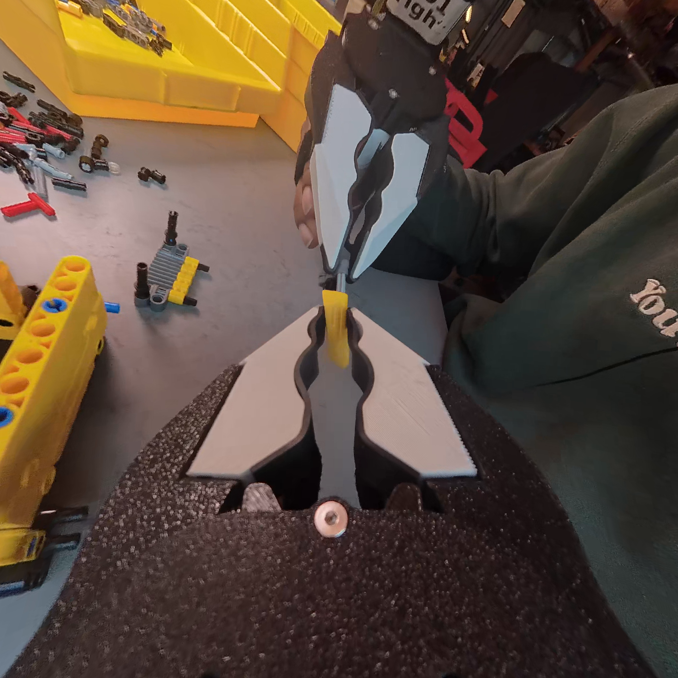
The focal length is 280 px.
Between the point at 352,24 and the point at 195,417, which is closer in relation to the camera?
the point at 195,417

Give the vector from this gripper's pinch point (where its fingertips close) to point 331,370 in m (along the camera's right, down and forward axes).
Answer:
(-0.006, 0.038, 0.059)

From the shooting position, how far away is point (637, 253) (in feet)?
0.645

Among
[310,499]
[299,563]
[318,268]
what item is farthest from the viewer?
[318,268]

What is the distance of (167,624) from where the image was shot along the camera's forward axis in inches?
1.59

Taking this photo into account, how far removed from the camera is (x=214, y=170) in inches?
10.50

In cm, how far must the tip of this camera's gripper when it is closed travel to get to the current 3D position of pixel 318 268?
12.9

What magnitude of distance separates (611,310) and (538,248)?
142 mm

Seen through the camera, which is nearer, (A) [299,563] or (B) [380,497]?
(A) [299,563]

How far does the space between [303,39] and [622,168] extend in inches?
12.54

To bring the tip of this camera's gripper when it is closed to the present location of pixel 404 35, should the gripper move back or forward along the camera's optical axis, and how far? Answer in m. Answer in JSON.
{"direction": "forward", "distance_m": 0.022}

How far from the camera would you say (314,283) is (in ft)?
0.831

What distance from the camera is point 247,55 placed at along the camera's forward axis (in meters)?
0.315

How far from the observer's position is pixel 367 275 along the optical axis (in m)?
0.303

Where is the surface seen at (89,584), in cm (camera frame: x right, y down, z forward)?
(-4.1, 4.1, 4.7)

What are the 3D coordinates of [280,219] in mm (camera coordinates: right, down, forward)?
(-58, -118, 279)

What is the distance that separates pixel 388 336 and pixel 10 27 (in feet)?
1.139

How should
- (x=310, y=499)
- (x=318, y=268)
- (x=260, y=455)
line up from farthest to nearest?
(x=318, y=268)
(x=310, y=499)
(x=260, y=455)

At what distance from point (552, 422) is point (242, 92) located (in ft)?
1.288

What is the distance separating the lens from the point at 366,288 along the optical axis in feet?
0.946

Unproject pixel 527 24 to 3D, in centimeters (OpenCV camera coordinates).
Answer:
(263.8, -440.9, 398.4)

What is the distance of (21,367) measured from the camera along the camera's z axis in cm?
7.1

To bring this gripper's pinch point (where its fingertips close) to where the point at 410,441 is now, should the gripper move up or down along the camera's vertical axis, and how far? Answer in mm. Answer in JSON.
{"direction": "down", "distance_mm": 40}

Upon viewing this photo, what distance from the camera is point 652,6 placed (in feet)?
12.333

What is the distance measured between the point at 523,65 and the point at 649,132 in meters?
1.371

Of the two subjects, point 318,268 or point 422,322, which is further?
point 422,322

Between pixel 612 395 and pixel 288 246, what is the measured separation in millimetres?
262
